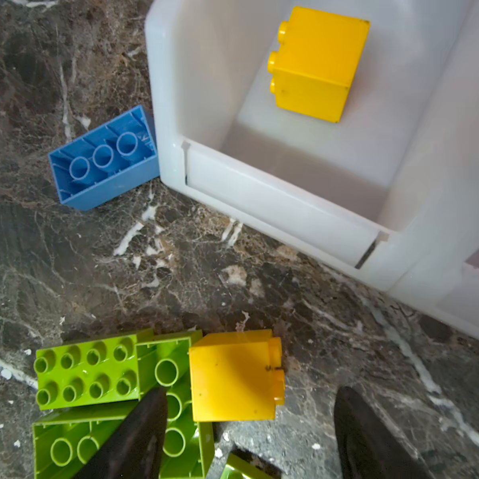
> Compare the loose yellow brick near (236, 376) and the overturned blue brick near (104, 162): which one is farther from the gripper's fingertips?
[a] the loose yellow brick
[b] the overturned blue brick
b
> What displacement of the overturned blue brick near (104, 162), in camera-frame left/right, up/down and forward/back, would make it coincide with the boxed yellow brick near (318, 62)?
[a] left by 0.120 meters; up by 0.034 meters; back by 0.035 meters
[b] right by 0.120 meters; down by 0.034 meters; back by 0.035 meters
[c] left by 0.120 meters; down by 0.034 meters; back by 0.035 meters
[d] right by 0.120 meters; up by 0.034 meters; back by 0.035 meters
d
